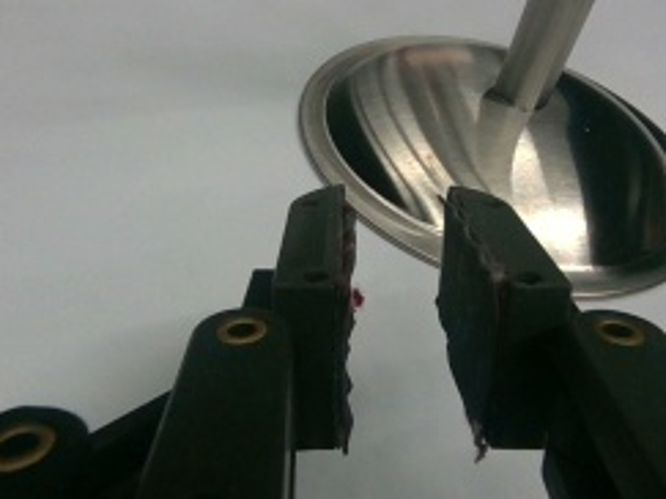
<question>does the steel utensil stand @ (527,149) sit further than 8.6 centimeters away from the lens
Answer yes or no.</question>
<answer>Yes</answer>
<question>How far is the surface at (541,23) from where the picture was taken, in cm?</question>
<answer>17.9 centimeters</answer>
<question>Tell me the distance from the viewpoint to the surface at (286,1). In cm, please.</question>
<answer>27.2 centimeters</answer>
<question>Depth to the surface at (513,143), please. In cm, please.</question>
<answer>20.5 centimeters</answer>
